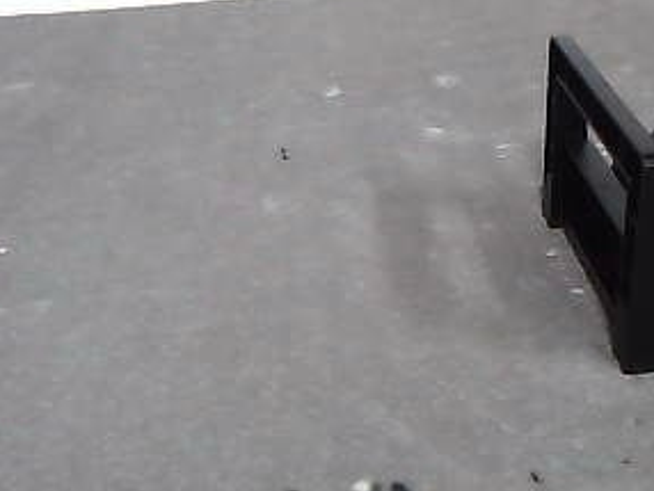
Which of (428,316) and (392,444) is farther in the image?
(428,316)

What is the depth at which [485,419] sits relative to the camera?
0.326 metres

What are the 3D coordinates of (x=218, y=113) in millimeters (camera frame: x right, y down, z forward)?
(-58, -71, 571)

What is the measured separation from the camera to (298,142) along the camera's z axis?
20.83 inches

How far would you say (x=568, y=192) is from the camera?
0.417 m

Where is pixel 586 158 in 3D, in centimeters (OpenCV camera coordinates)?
(9.9, -3.3, 39.2)

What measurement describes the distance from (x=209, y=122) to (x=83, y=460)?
27.0 centimetres

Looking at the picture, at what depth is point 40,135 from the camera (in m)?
0.560

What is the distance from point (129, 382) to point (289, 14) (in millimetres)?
415

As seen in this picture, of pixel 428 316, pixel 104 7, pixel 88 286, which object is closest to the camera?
pixel 428 316

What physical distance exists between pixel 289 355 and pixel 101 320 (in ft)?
0.252

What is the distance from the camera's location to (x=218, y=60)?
2.108ft

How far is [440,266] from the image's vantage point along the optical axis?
0.411 metres

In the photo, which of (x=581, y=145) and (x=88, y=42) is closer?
(x=581, y=145)

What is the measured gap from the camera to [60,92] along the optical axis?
0.614 meters

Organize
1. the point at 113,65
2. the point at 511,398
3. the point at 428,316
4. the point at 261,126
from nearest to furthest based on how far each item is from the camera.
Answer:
1. the point at 511,398
2. the point at 428,316
3. the point at 261,126
4. the point at 113,65

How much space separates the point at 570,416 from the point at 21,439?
6.91 inches

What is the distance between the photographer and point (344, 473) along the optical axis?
309 mm

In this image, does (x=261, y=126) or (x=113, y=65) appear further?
(x=113, y=65)

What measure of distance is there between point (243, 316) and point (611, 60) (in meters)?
0.312

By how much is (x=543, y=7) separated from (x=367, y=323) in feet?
1.247

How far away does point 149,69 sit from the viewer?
2.095 ft

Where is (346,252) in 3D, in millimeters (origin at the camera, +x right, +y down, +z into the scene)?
(8, 3, 426)
